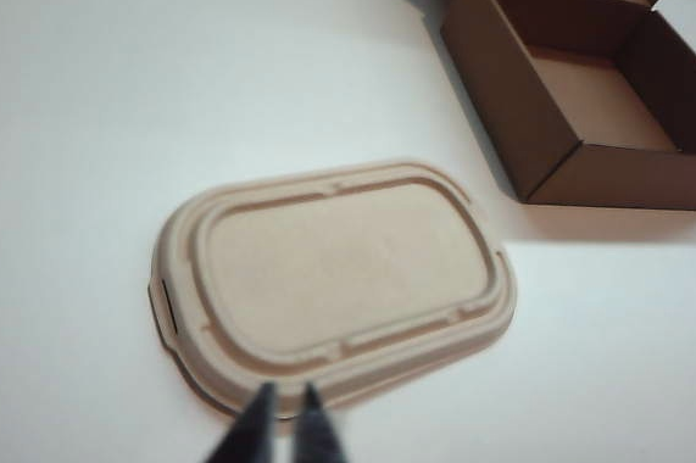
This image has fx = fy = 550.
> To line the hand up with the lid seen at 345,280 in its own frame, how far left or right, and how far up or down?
right 9 millimetres, down 95 millimetres
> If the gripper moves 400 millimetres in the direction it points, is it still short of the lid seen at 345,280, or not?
no
